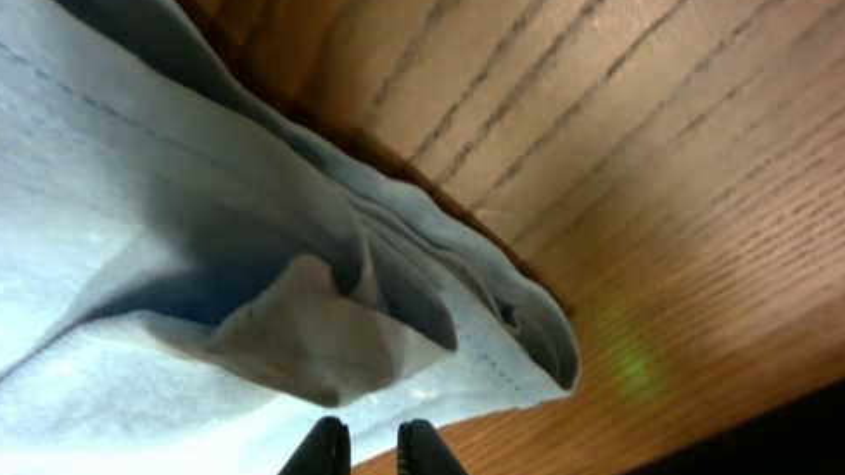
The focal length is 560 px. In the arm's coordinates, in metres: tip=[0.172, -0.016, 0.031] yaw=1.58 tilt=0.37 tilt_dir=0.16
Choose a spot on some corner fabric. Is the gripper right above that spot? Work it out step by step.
Corner fabric: at (132, 280)
Spot straight below the gripper: (364, 329)
Error right in the image: about -0.047 m
Error up in the image: about 0.005 m
Image right, in the arm's axes = (cos(yaw), sin(yaw)) = (cos(1.58), sin(1.58)) = (-0.009, 1.000)
Image up, in the arm's axes = (-sin(yaw), cos(yaw)) = (-1.000, -0.009)
Move = error right * image right + error up * image up = -0.047 * (-0.009, 1.000) + 0.005 * (-1.000, -0.009) = (-0.005, -0.047) m
Goal = tip + move = (0.172, -0.016) + (-0.005, -0.047) = (0.167, -0.063) m
Length of the move = sqrt((-0.005)^2 + (-0.047)^2) = 0.047 m
Lined up (within 0.02 m)? 0.047 >= 0.02, so no
